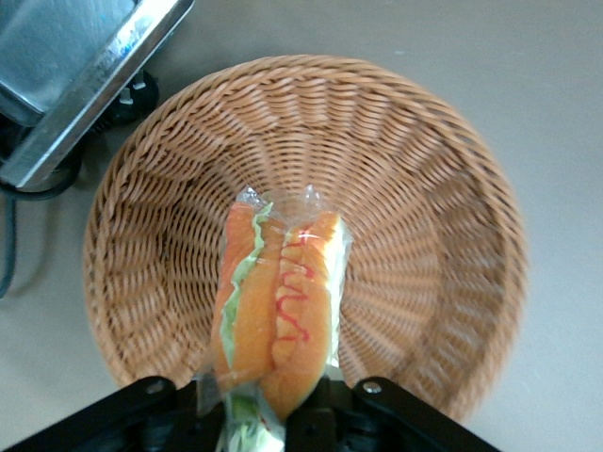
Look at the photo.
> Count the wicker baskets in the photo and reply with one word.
One
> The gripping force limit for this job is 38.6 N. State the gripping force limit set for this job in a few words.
38.6 N
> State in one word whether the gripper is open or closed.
Closed
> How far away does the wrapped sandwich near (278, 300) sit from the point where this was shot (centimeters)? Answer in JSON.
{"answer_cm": 11.9}
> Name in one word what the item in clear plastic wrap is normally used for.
Eating
